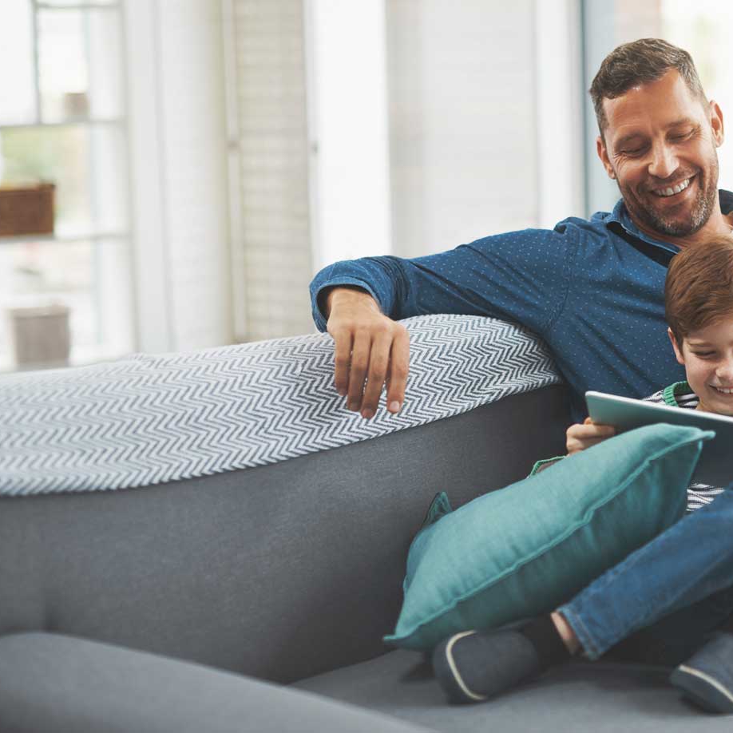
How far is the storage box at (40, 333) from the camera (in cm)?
464.1
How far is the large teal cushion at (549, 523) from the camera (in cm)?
153.4
